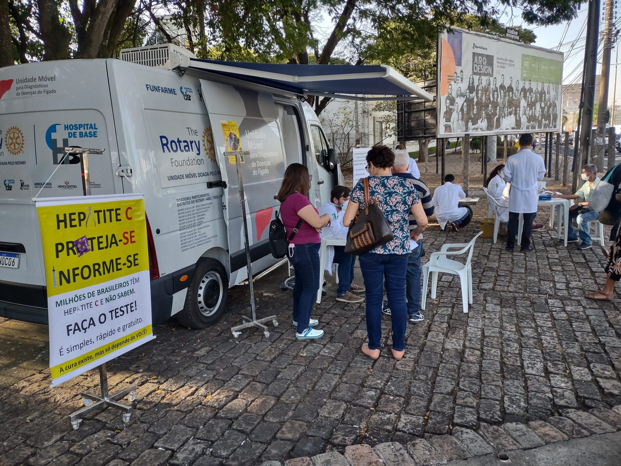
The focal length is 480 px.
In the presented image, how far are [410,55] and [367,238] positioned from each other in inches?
559

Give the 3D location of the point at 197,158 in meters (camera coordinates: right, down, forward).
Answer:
(-1.07, -0.70, 4.54)

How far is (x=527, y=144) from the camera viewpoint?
754 cm

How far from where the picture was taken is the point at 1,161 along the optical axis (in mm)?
4074

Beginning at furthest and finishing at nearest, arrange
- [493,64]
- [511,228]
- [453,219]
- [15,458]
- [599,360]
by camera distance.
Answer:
[493,64]
[453,219]
[511,228]
[599,360]
[15,458]

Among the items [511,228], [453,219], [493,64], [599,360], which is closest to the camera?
[599,360]

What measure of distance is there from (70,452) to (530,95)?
13.6 meters

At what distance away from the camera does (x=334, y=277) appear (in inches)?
259

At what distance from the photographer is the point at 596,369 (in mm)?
3797

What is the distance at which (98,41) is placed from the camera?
7.09 meters

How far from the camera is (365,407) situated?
3316mm

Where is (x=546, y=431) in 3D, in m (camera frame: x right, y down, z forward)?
(1.48, 1.25, 3.01)

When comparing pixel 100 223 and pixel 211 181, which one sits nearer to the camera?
pixel 100 223

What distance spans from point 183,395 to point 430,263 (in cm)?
306

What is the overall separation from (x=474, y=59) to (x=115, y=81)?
9.04 metres

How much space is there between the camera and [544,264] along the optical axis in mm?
6879

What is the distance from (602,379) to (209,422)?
9.64ft

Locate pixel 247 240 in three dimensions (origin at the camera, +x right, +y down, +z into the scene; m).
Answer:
(-0.61, 0.07, 4.64)

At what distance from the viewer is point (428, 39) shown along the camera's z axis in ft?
36.8

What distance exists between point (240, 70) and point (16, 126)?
1.95 metres

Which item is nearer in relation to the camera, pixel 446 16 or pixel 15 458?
pixel 15 458

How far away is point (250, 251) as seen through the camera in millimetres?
5113

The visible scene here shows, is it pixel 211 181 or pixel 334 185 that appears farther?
pixel 334 185
